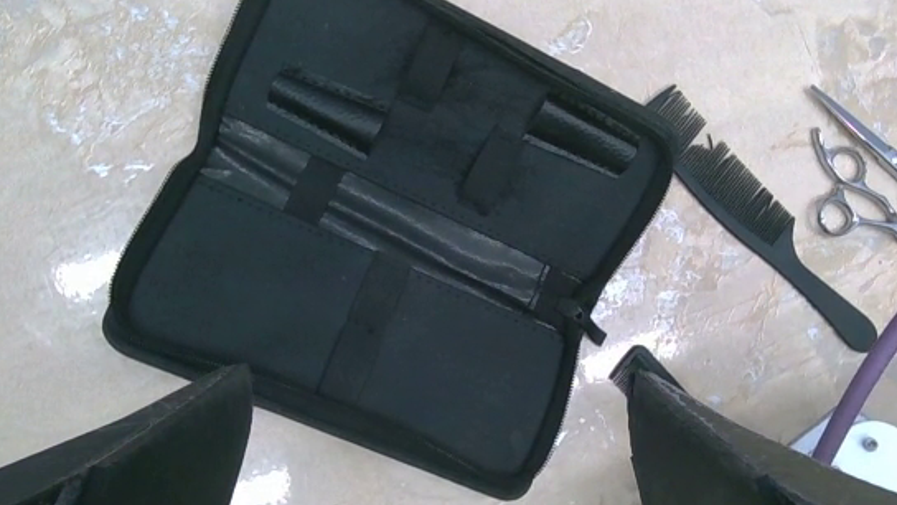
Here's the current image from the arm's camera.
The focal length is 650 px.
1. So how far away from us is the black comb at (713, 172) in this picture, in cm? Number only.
36.8
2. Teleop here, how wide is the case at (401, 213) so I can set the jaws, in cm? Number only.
21.6
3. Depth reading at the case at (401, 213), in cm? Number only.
32.5
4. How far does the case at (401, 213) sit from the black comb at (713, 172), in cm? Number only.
18.1
